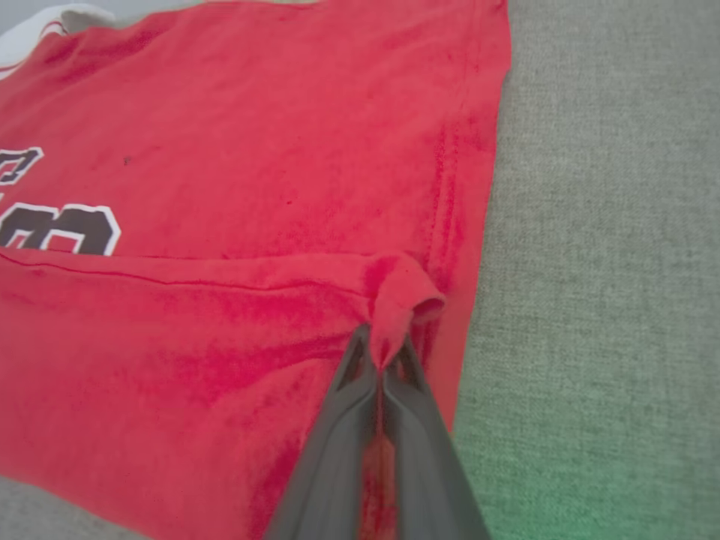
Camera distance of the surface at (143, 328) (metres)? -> ~0.13 m
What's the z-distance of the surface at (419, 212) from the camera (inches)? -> ~5 in
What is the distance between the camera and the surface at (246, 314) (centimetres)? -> ~12 cm
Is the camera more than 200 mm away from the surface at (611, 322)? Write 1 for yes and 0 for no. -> 0
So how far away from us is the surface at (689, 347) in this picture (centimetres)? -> ~9 cm
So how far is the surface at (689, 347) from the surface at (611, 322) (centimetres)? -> ~2 cm
